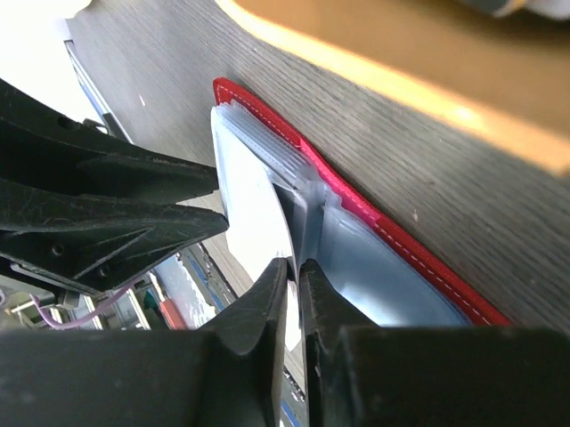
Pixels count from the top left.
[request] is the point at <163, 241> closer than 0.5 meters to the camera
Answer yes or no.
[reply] yes
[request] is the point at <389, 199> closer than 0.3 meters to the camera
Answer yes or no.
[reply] yes
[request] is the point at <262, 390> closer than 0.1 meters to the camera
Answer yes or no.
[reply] yes
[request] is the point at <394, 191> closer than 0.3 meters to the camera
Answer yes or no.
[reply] yes
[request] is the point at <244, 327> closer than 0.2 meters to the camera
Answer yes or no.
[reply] yes
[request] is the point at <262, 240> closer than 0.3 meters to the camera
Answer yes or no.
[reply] yes
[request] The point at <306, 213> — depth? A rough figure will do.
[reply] roughly 0.14 meters
